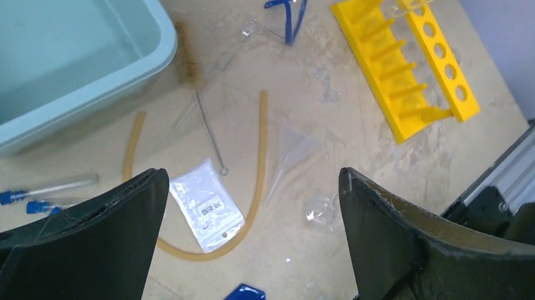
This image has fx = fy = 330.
Placing cropped thumbnails of the white packet @ <206, 204> and the blue cap @ <11, 196> side by side in their original left-to-right order, which would be at the right end, the white packet @ <206, 204> or the blue cap @ <11, 196>?
Answer: the white packet
If you cropped inward from the left edge of this photo, which would be cut off first, the white packet @ <206, 204> or the blue cap @ <11, 196>?
Answer: the blue cap
